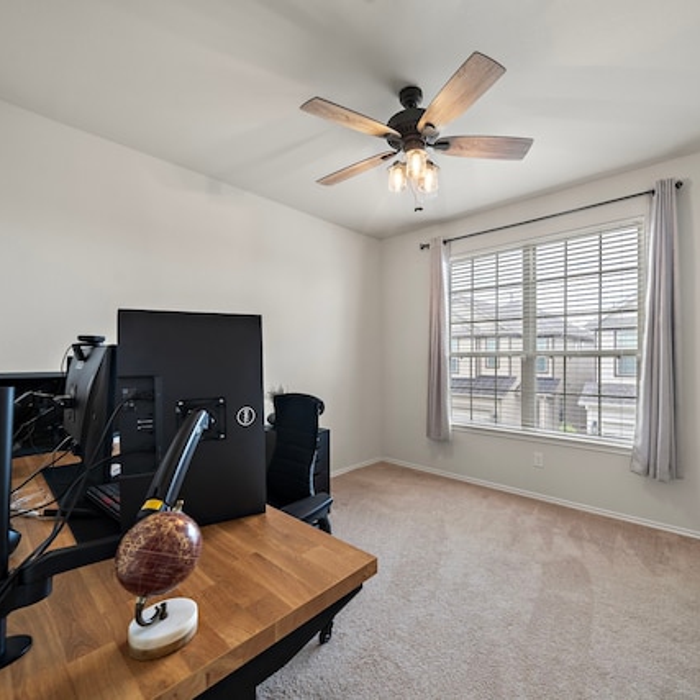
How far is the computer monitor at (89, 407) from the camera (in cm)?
102.1
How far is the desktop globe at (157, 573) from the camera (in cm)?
66.0
